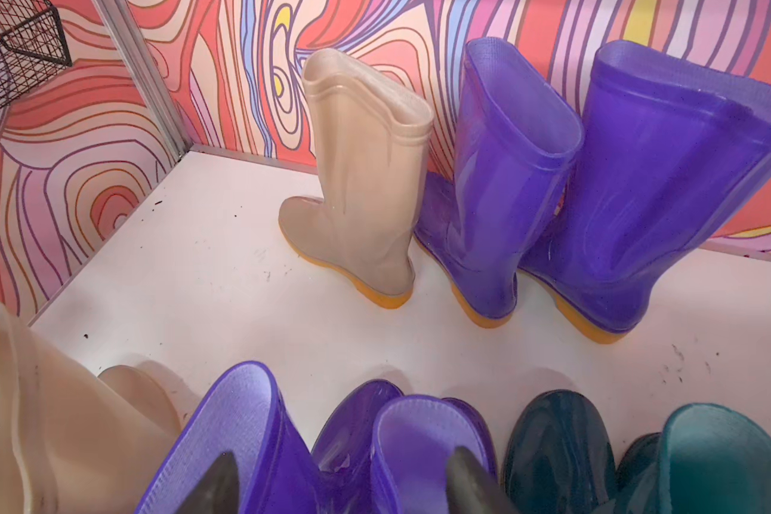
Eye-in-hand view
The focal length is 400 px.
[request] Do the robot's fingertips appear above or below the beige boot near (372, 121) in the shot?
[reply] In the shot, the robot's fingertips are below the beige boot near (372, 121).
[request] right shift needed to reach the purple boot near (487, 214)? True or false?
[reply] True.
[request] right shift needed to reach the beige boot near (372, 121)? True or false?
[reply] True.
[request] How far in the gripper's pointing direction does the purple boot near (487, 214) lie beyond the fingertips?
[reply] 0.278 m in the pointing direction.
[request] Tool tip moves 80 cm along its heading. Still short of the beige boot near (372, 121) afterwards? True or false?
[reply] False.
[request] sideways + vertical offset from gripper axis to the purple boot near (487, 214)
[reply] It's 0.127 m to the right and 0.054 m down.
